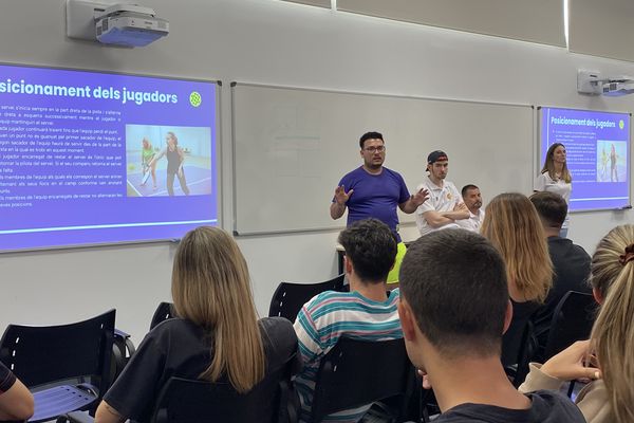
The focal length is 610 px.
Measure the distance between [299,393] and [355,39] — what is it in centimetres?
384

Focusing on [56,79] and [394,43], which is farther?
[394,43]

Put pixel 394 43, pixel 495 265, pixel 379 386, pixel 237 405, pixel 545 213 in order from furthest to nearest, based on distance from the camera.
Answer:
pixel 394 43, pixel 545 213, pixel 379 386, pixel 237 405, pixel 495 265

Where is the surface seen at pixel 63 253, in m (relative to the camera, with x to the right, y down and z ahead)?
(-1.66, 0.27, 4.04)

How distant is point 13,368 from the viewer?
7.81 feet

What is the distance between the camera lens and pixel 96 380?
107 inches

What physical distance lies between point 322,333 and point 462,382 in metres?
1.18

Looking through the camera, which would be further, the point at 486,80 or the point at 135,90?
the point at 486,80

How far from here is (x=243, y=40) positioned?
4746mm

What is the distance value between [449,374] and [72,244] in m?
3.59

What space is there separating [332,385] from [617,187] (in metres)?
6.75

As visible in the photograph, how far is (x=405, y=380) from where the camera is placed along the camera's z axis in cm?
219

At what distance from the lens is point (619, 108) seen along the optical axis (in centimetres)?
775

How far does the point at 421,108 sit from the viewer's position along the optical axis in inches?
227

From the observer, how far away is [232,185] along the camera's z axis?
4.73m

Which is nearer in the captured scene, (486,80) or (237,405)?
(237,405)

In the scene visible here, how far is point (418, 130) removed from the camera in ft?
18.8

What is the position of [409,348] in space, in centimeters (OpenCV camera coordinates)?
(16, 23, 103)

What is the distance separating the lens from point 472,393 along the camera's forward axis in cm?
92

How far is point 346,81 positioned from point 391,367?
3595mm

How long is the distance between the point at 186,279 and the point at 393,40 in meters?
4.30

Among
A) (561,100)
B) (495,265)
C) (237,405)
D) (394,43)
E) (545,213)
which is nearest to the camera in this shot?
(495,265)

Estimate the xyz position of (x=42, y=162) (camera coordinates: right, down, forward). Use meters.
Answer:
(-1.75, -0.31, 3.91)
